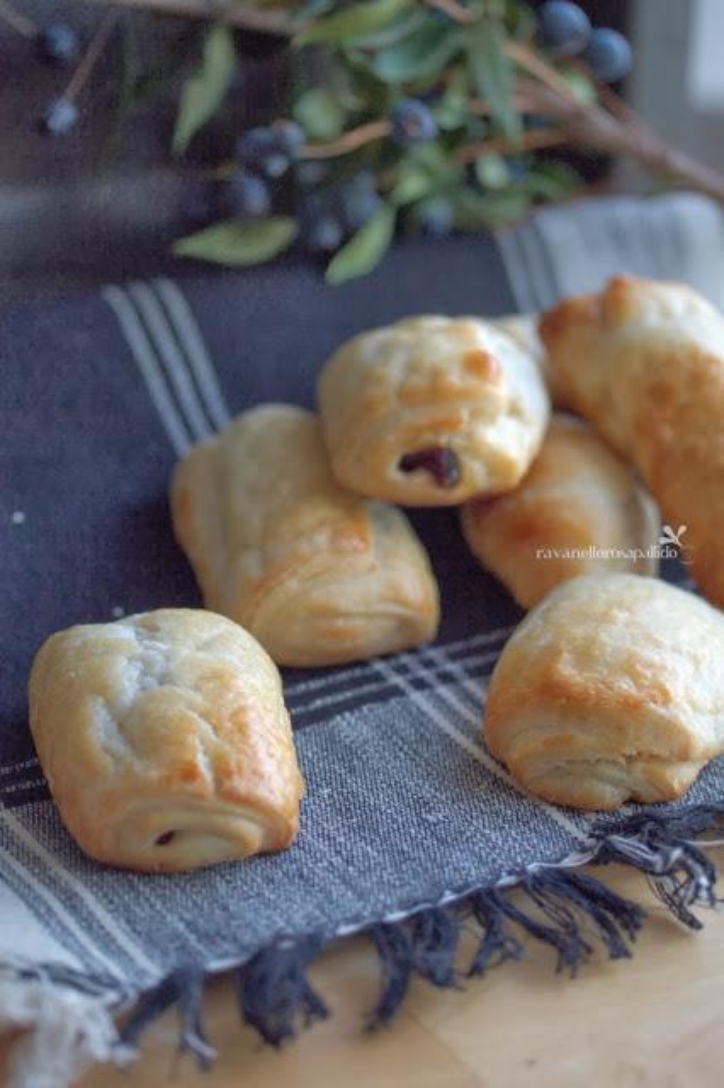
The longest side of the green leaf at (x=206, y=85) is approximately 41 mm.
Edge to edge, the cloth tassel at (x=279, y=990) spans 20 mm.
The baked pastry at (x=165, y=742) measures 63 mm across.
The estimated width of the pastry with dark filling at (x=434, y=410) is 52 mm.
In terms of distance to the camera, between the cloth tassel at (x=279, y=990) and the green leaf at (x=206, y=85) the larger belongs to the green leaf.
